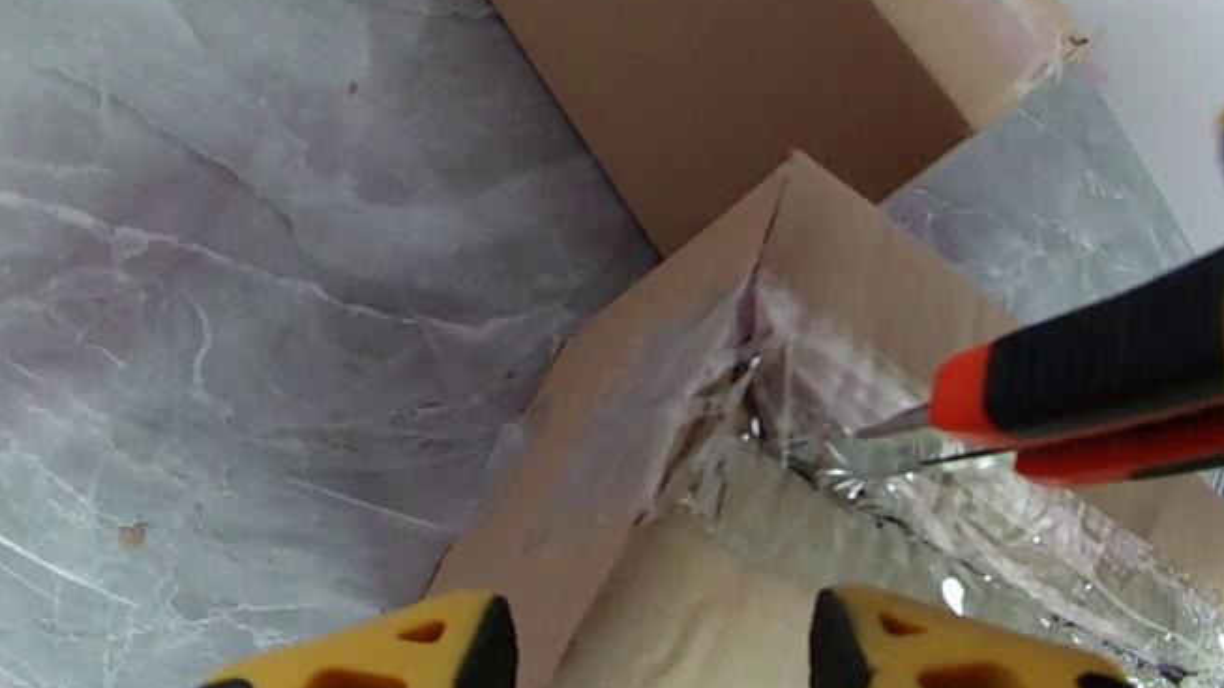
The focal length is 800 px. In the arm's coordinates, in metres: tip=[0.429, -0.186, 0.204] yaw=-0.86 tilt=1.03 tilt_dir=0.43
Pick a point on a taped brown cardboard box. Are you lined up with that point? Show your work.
Taped brown cardboard box: pixel (716, 655)
Going straight down, the gripper lands at: (440, 604)
Offset right in the picture ≈ 0.027 m
Offset up in the picture ≈ -0.007 m
Picture right, in the arm's axes = (cos(yaw), sin(yaw)) = (cos(-0.86), sin(-0.86)) = (0.652, -0.758)
Picture up, in the arm's axes = (-sin(yaw), cos(yaw)) = (0.758, 0.652)
Move = offset right × picture right + offset up × picture up = 0.027 × (0.652, -0.758) + (-0.007) × (0.758, 0.652) = (0.012, -0.025) m
New position = tip + move = (0.429, -0.186) + (0.012, -0.025) = (0.441, -0.211) m
Distance to move = √(0.012² + (-0.025)²) = 0.028 m
Lined up (within 0.02 m)? 0.028 ≥ 0.02, so no
